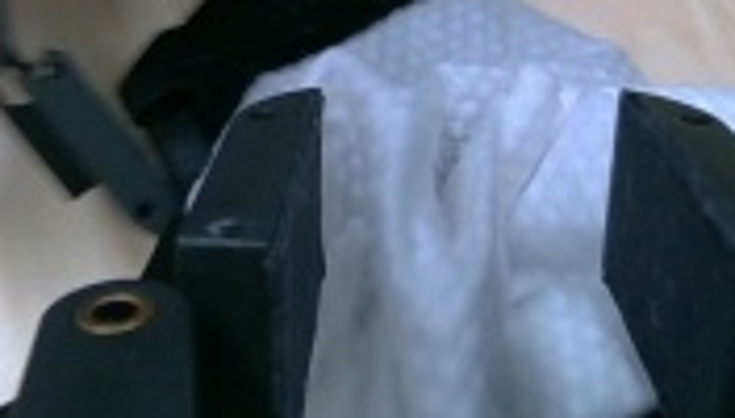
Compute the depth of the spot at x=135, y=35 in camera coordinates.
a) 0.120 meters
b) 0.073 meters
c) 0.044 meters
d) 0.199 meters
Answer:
d)
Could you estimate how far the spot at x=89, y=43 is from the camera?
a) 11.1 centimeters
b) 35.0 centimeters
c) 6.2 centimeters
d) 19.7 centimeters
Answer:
d)
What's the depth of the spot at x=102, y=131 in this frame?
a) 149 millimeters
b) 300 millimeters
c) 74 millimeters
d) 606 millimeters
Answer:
a)
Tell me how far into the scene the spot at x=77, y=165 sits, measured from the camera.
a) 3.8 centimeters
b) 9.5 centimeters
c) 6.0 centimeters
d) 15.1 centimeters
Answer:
d)
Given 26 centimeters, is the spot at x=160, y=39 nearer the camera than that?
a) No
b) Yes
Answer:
b)
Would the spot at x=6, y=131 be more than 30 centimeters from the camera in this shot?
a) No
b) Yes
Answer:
a)
